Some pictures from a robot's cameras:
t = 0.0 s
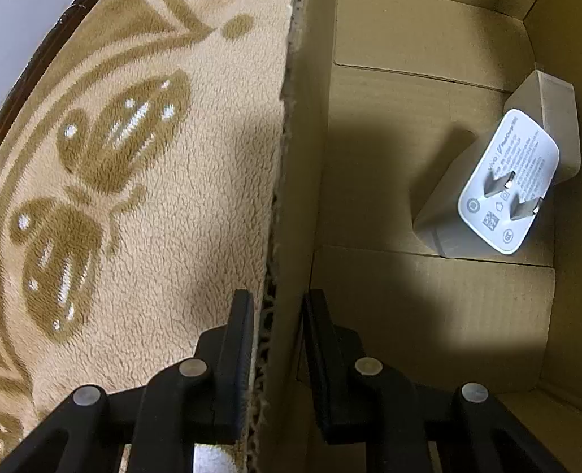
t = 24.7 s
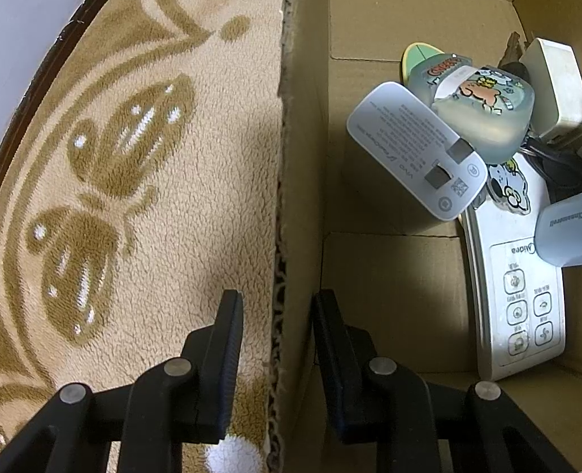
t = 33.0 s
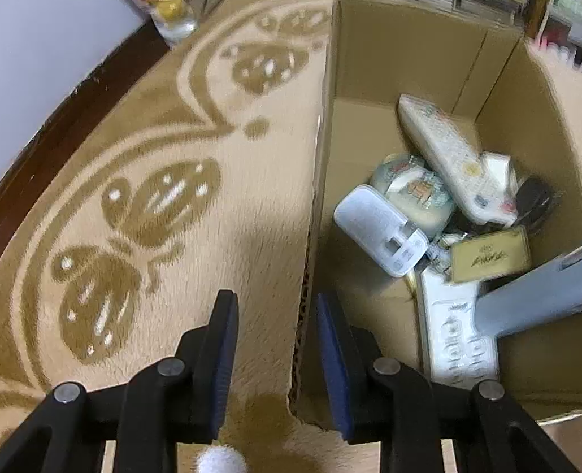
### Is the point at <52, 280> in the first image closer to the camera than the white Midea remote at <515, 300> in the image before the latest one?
No.

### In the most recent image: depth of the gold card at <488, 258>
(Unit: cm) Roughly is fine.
19

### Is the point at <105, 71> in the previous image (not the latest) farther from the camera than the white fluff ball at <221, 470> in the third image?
Yes.

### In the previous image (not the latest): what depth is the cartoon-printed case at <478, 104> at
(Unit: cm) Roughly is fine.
11

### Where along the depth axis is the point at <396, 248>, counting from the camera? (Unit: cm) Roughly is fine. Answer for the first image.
16

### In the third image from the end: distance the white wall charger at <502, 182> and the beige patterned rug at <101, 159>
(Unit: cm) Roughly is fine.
23

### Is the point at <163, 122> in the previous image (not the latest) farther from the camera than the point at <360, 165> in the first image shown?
Yes.

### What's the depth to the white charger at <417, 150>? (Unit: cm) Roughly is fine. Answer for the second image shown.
11

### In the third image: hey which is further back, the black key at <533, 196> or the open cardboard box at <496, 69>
open cardboard box

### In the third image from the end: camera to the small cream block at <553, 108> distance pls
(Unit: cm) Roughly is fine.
12

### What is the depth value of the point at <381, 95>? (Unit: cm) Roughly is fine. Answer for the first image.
17

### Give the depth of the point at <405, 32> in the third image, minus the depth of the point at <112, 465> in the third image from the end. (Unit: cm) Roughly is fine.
15

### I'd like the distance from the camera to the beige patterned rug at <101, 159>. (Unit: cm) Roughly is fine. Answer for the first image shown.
20

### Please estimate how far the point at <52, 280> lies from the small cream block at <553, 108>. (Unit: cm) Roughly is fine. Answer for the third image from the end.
30

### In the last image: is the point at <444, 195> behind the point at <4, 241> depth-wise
No.

